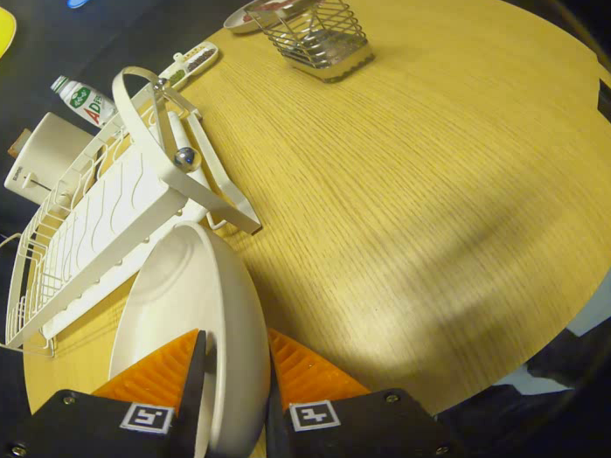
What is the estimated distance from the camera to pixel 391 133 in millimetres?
200

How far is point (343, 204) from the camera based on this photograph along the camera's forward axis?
19.7cm

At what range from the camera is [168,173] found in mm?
126

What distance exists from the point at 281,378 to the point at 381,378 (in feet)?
0.253

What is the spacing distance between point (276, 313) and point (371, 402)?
12.0 centimetres

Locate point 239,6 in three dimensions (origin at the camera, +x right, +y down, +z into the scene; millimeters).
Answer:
(-129, -719, 553)

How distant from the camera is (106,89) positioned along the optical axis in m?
0.553

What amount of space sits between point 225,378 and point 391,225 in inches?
5.41

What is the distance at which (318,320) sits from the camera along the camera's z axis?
17.0 cm

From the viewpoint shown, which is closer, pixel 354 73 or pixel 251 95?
pixel 354 73

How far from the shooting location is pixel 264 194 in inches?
9.16

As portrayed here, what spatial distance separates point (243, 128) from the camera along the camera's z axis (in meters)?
0.280

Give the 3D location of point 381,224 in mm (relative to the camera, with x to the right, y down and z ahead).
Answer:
(49, -3, 179)

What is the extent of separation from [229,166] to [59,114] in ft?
2.330

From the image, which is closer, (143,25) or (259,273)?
(259,273)

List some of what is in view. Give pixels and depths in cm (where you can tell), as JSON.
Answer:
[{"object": "dish rack", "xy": [104, 226]}, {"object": "desk", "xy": [410, 156], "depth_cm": 18.6}, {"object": "basket", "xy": [318, 34], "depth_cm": 20.3}, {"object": "plate", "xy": [191, 305]}]

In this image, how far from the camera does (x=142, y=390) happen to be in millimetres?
72

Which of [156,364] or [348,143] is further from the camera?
[348,143]
